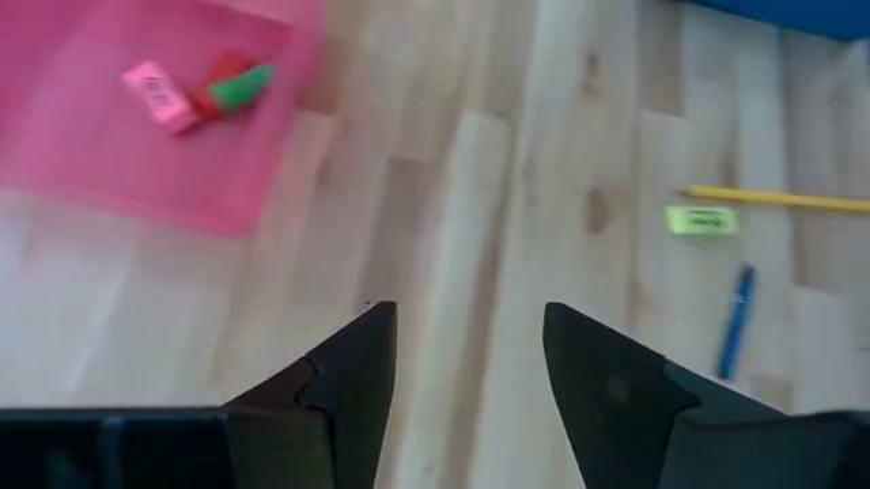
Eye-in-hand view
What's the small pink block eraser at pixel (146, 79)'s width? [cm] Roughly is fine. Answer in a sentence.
The real-world width of the small pink block eraser at pixel (146, 79) is close to 2 cm.
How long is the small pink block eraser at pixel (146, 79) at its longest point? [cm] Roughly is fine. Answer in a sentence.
The longest visible dimension of the small pink block eraser at pixel (146, 79) is 5 cm.
